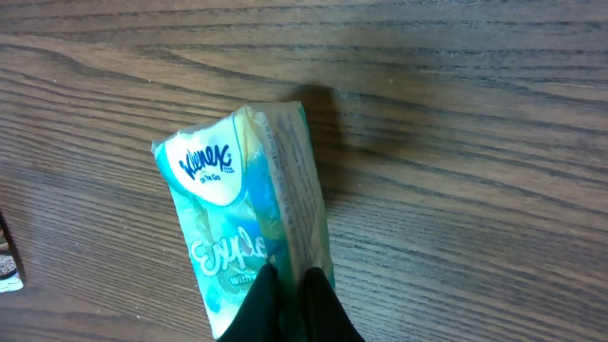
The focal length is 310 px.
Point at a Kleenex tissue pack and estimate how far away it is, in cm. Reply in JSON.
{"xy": [235, 162], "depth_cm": 8.3}
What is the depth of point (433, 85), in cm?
11.2
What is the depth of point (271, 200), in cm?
8.3
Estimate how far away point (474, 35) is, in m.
0.10
